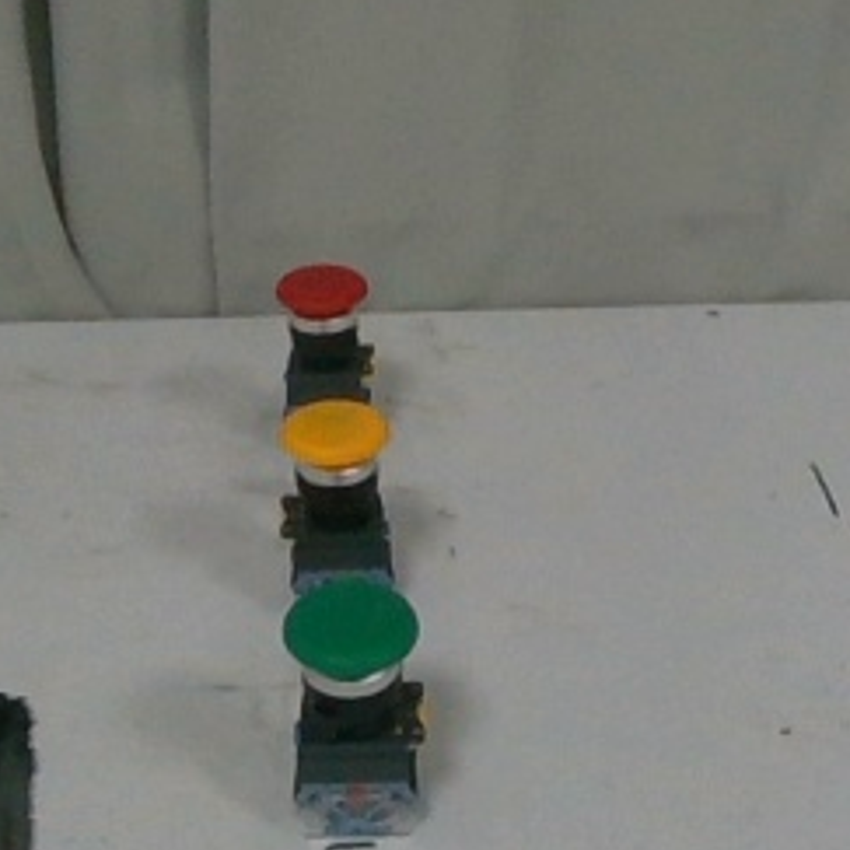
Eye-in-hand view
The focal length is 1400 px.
Input: Does the green-capped button at x=348, y=627 measure wider than 4.8 centimetres across? True or false?
Output: false
Input: I'm trying to tell which is farther from the camera, the yellow button at x=334, y=435 or the green-capped button at x=348, y=627.
Output: the yellow button
Input: what depth is the red button at x=327, y=288 at
(Unit: cm)
Output: about 57.8 centimetres
